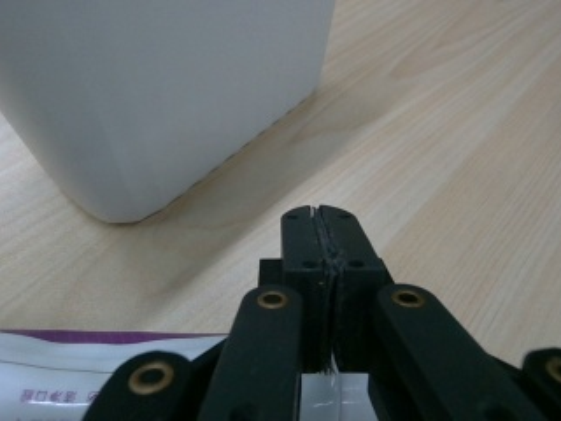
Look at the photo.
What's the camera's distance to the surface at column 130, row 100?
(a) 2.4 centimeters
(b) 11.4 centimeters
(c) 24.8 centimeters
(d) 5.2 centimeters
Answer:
(b)
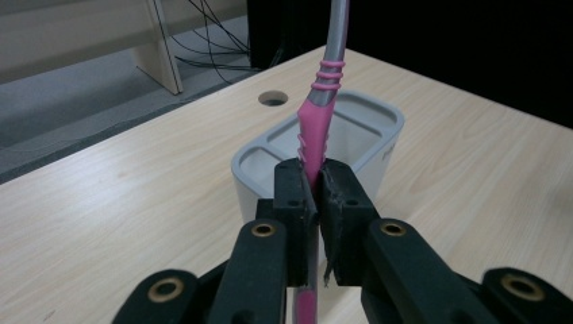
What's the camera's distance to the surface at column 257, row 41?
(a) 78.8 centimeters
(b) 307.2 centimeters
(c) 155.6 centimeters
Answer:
(c)
